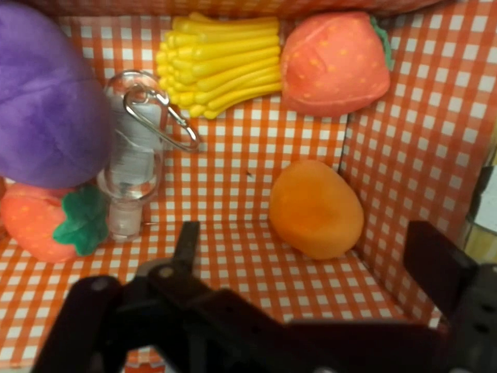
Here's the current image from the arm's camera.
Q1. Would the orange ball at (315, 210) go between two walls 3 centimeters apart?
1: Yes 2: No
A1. 2: No

